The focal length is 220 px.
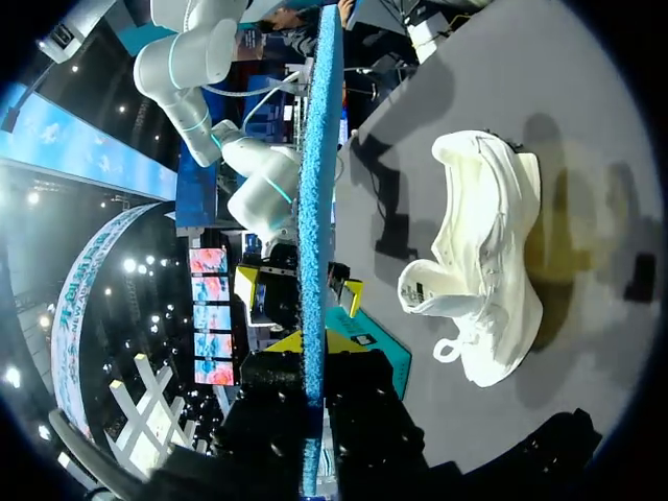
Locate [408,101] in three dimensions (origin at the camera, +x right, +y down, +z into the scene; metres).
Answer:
(0.176, -0.318, 0.373)

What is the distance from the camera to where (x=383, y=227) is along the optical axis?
0.543 metres

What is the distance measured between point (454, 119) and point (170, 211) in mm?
6398

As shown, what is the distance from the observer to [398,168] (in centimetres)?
45.7

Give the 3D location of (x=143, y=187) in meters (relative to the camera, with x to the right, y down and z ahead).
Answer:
(-3.855, -1.319, 3.328)

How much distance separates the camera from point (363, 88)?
202.9 cm

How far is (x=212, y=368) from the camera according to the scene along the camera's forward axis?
17.515 ft

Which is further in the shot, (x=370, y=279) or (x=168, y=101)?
(x=370, y=279)

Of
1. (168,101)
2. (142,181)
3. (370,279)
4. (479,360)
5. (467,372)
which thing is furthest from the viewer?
(142,181)

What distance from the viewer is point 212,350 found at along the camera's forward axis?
17.892 ft

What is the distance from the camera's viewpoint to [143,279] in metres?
3.962

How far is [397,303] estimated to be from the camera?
0.483 m

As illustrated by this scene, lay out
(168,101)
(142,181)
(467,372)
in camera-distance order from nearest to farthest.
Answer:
(467,372) → (168,101) → (142,181)

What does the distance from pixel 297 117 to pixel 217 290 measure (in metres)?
5.110

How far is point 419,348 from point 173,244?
653.6 cm

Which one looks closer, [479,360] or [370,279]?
[479,360]

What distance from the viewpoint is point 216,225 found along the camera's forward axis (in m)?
2.298

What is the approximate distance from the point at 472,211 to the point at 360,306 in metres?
0.551

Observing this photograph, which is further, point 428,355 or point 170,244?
point 170,244

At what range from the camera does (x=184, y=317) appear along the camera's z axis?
524.6 cm

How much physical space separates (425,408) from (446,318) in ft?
0.700

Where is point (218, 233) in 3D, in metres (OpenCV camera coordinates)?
(-3.001, -0.465, 5.638)

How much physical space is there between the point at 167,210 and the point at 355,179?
19.698 feet
